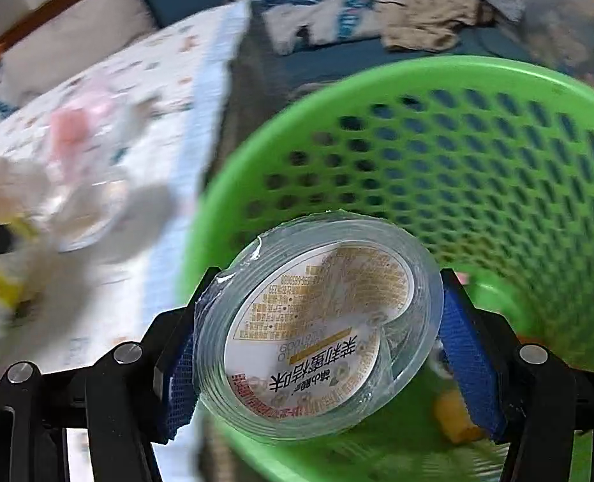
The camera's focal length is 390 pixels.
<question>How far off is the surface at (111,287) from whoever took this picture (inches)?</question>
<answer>8.8 in</answer>
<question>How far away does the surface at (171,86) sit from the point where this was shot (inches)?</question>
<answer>14.6 in</answer>
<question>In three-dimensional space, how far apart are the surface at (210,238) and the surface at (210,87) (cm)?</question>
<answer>19.8 cm</answer>
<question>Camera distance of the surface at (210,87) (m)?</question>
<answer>0.341 m</answer>
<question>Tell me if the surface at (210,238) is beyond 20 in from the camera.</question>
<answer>No</answer>
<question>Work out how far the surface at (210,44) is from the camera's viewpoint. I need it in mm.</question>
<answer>415 mm</answer>
